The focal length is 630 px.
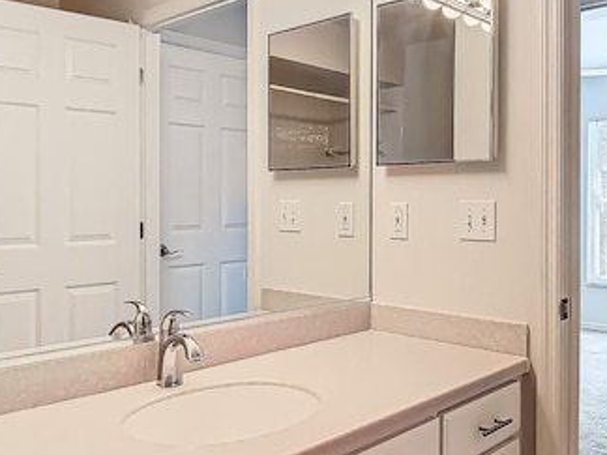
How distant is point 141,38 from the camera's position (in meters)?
1.57

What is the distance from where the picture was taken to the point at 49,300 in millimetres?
1408

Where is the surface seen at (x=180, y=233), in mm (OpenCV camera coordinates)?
(-320, 14, 1669)

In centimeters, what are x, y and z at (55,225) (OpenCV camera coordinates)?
(-55, -1, 144)

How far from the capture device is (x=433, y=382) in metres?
1.41

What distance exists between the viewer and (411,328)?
1.92 m

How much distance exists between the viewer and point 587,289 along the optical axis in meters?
5.82

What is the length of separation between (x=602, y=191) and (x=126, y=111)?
5.23m

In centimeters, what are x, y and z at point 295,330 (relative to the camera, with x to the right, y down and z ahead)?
(-2, 30, 182)

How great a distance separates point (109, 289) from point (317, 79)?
913mm

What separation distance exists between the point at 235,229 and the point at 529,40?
3.11ft

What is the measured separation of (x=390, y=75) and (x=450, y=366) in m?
0.91

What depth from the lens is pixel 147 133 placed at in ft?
5.20

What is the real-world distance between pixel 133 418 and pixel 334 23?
1.32 meters

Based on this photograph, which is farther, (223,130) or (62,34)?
(223,130)

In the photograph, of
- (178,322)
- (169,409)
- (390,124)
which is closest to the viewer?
(169,409)

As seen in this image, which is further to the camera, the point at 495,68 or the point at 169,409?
the point at 495,68

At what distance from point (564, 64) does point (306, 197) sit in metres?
0.83

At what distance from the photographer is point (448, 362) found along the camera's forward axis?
159 cm

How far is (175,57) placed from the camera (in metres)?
1.66

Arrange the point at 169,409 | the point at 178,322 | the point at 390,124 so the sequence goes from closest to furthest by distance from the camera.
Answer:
the point at 169,409
the point at 178,322
the point at 390,124

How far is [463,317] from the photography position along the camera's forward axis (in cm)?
178

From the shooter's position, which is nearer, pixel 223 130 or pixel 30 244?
pixel 30 244
